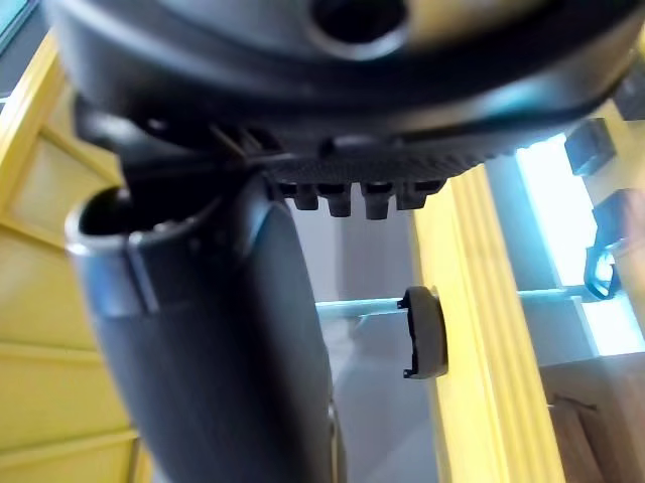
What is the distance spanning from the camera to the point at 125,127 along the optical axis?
5.6 cm

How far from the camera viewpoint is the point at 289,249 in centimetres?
6.7

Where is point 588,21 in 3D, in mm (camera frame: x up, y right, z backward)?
(35, 39, -46)

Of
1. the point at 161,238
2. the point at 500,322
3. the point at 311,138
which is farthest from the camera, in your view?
the point at 500,322

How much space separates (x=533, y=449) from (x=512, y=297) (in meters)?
0.11

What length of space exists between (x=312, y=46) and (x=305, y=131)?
1.5 cm

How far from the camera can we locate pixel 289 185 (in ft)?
0.34

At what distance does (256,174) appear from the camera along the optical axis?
0.07 m

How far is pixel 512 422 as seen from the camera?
0.24 meters

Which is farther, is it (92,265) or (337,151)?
(337,151)

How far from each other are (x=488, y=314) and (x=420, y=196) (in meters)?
0.18

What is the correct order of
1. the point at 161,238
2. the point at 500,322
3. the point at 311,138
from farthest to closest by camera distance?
the point at 500,322 > the point at 311,138 > the point at 161,238

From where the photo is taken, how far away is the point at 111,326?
0.152ft

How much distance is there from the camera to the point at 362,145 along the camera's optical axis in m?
0.07

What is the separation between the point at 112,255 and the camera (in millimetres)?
43

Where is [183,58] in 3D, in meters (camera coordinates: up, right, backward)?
(0.030, -0.023, -0.048)

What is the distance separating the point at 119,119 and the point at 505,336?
0.951 ft

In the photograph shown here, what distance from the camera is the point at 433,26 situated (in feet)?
0.15

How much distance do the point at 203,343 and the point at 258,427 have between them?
0.064ft

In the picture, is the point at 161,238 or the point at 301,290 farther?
the point at 301,290

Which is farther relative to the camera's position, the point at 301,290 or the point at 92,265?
the point at 301,290

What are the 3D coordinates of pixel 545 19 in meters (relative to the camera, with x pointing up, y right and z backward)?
(0.035, 0.033, -0.046)

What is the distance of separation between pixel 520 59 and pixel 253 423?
0.249ft
